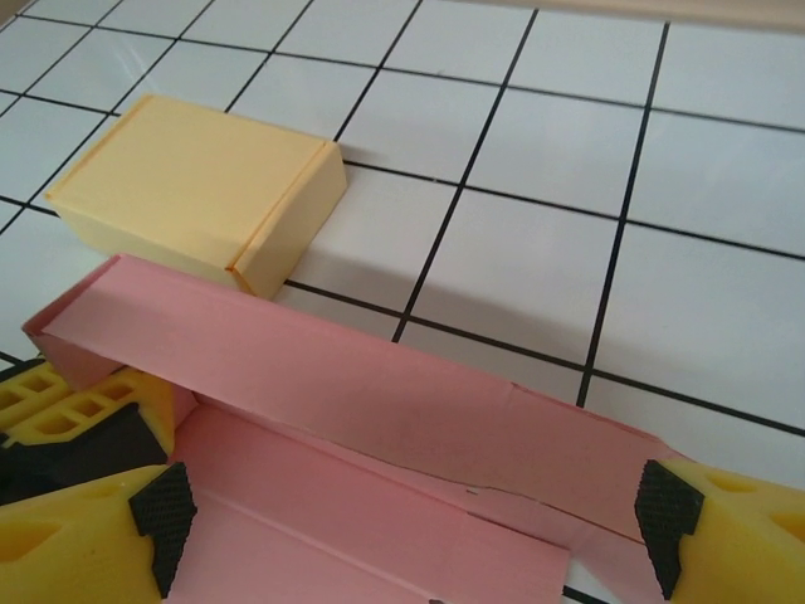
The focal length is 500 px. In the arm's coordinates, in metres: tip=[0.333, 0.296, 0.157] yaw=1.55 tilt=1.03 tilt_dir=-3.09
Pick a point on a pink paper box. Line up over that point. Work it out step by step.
Pink paper box: pixel (367, 468)
Going straight down, the gripper lands at: (453, 563)
Error right in the image ≈ -0.038 m
Error up in the image ≈ 0.041 m
Image right, in the arm's axes = (cos(yaw), sin(yaw)) = (cos(1.55), sin(1.55)) = (0.021, 1.000)
Image up, in the arm's axes = (-sin(yaw), cos(yaw)) = (-1.000, 0.021)
Move = error right · image right + error up · image up = -0.038 · (0.021, 1.000) + 0.041 · (-1.000, 0.021) = (-0.042, -0.037) m
New position = tip + move = (0.333, 0.296) + (-0.042, -0.037) = (0.291, 0.259) m
Length of the move = √((-0.042)² + (-0.037)²) = 0.056 m
Lined up before moving (within 0.02 m)? 0.056 ≥ 0.02, so no
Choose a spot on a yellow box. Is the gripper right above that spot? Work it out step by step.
Yellow box: pixel (203, 191)
Going straight down, the gripper lands at: (453, 563)
Error right in the image ≈ -0.128 m
Error up in the image ≈ 0.188 m
Image right, in the arm's axes = (cos(yaw), sin(yaw)) = (cos(1.55), sin(1.55)) = (0.021, 1.000)
Image up, in the arm's axes = (-sin(yaw), cos(yaw)) = (-1.000, 0.021)
Move = error right · image right + error up · image up = -0.128 · (0.021, 1.000) + 0.188 · (-1.000, 0.021) = (-0.191, -0.124) m
New position = tip + move = (0.333, 0.296) + (-0.191, -0.124) = (0.142, 0.172) m
Length of the move = √((-0.191)² + (-0.124)²) = 0.228 m
Lined up (within 0.02 m)? 0.228 ≥ 0.02, so no
